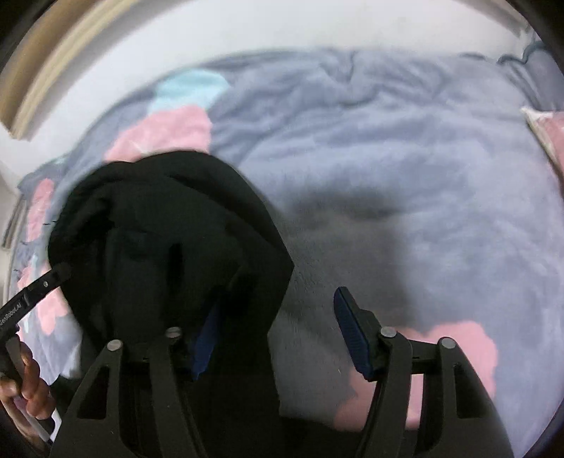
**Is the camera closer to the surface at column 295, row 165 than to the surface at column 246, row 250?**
Nope

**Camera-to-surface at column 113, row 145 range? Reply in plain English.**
The surface at column 113, row 145 sits about 295 mm away.

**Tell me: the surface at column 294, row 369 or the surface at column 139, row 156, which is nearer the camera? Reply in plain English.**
The nearer one is the surface at column 294, row 369.

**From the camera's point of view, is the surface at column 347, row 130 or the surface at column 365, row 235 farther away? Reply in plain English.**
the surface at column 347, row 130

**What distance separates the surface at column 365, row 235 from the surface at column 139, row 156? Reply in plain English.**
Looks like 317 mm.

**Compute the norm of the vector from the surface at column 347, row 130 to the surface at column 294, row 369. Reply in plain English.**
Just about 226 mm.

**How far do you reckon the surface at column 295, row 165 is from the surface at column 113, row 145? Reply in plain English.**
Around 352 mm.

